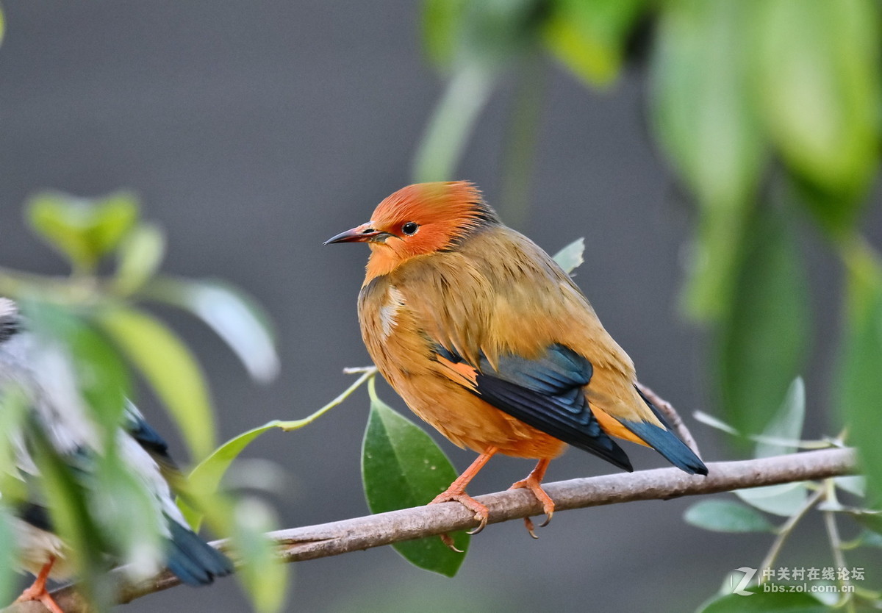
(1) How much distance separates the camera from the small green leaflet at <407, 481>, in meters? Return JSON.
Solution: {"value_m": 0.581}
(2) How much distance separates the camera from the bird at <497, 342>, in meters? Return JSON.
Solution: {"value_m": 0.578}
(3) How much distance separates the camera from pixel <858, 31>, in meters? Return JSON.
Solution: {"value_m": 0.297}
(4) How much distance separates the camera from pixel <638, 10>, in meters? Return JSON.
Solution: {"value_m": 0.310}
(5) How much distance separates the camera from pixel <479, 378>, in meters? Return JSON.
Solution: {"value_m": 0.581}
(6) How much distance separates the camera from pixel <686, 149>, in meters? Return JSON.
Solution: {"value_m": 0.295}
